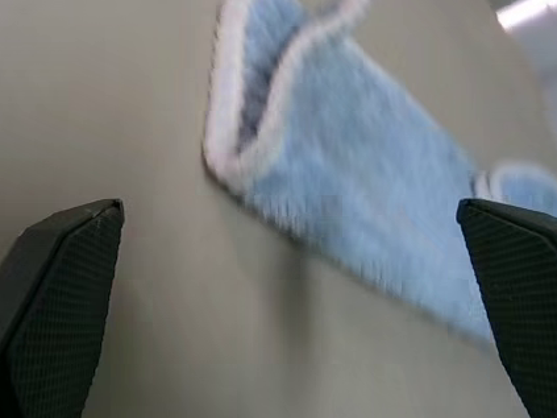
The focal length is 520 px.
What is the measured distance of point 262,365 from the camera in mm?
139

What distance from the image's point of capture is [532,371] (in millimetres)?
82

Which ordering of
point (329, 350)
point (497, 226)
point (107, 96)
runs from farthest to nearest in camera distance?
point (329, 350)
point (107, 96)
point (497, 226)

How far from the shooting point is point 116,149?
0.394ft

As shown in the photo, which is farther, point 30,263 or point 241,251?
point 241,251

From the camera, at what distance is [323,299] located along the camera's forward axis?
169mm

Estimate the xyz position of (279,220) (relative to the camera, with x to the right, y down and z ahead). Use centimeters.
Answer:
(0.0, 0.3, 16.0)

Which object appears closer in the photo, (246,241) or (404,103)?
(246,241)

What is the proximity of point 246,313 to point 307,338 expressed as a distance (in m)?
0.026

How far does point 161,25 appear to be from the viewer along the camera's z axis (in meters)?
0.146

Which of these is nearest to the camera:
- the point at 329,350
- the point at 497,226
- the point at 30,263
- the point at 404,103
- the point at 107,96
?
the point at 30,263

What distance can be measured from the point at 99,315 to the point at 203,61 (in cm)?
9.5

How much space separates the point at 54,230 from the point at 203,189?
69mm

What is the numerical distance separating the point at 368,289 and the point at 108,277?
4.80 inches

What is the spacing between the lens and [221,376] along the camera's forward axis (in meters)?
0.126

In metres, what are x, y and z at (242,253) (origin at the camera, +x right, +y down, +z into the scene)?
(-0.010, 0.012, 0.146)

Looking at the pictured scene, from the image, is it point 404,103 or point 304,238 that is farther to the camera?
point 404,103

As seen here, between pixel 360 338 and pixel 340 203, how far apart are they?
0.046 m

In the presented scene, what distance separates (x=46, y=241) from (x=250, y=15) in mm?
130

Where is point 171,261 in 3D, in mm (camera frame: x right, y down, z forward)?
(-26, 13, 124)

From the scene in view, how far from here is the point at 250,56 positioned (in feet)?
0.559

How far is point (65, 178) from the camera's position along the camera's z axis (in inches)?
4.23

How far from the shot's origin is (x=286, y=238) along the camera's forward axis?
0.536ft
